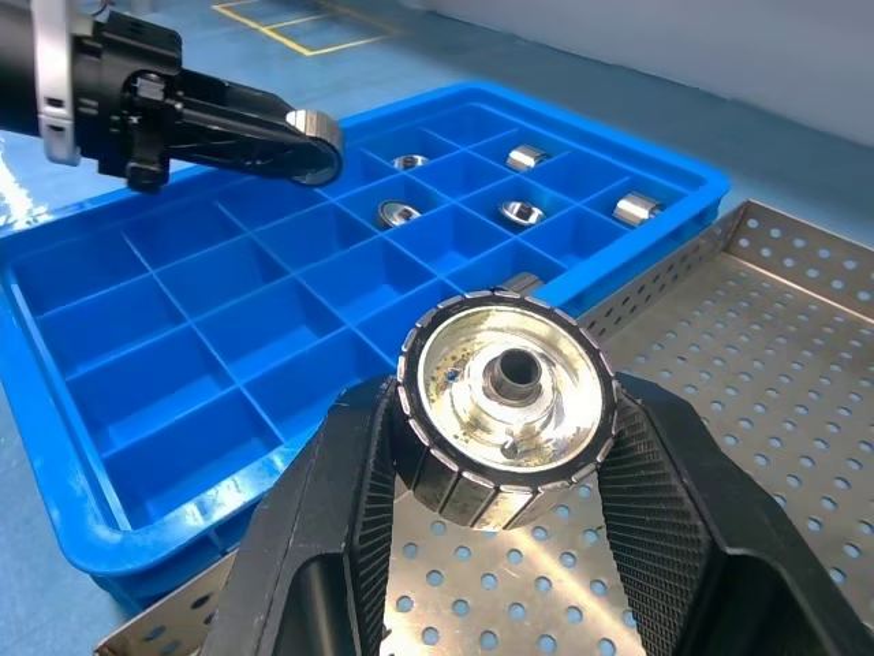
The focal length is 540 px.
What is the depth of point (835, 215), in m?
0.430
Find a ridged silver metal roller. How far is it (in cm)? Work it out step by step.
Pixel: (508, 390)
Endpoints: (502, 528), (509, 291)
Span in the image = sqrt((509 - 502)**2 + (528 - 291)**2) = 237 px
Actual span ~ 4.0 cm
Depth = focal length * actual span / span in the image = 540 * 4.0 / 237 = 9.1 cm
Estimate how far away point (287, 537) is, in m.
0.060
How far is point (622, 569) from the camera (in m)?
0.083
